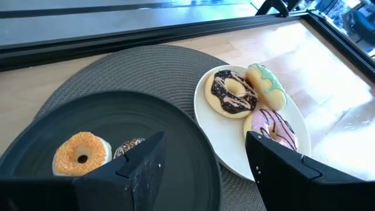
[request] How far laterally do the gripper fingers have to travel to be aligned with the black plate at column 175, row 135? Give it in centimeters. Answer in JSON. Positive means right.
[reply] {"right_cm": -2.7}
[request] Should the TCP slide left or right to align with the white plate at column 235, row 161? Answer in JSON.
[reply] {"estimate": "right"}
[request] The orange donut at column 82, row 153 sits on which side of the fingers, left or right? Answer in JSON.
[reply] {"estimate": "left"}
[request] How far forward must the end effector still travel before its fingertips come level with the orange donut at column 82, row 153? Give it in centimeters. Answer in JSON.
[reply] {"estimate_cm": 5.4}
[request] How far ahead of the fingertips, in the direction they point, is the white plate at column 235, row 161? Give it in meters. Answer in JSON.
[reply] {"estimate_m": 0.101}
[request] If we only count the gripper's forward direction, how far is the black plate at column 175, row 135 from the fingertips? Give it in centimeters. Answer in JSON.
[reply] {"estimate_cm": 10.4}
